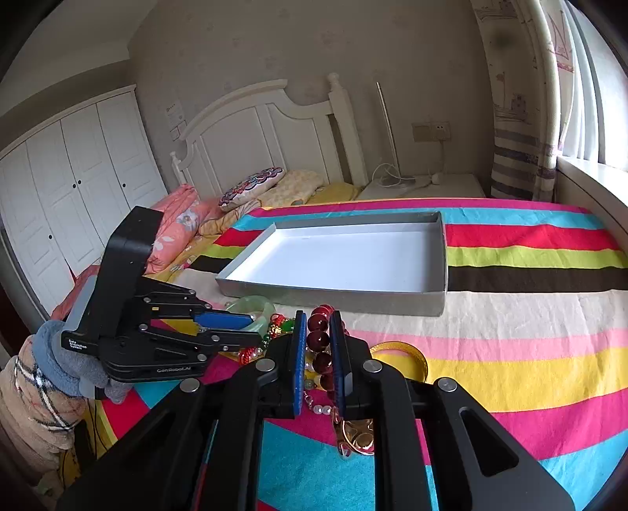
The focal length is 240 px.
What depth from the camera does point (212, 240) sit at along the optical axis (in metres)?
1.083

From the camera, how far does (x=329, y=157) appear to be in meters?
1.131

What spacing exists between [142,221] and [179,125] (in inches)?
76.60

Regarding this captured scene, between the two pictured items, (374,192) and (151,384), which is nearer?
(151,384)

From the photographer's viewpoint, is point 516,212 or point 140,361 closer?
point 140,361

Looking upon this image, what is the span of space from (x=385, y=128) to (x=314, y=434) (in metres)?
1.132

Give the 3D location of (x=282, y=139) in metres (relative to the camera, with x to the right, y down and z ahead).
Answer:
(-0.177, -0.641, 1.173)

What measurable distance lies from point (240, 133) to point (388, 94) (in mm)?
871

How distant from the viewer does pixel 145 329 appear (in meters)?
0.146

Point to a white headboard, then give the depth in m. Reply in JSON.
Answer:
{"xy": [251, 129], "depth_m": 1.213}

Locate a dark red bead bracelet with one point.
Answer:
[318, 340]

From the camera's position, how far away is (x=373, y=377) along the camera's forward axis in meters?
0.066

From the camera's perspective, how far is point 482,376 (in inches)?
5.42

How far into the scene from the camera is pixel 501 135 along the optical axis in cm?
53.1

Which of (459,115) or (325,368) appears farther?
(459,115)

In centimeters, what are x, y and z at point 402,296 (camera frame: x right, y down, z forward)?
(7.7, 3.2, 20.4)

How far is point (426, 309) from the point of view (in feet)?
0.664

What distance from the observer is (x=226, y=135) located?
1.301 meters

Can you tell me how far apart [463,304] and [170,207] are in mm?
1302
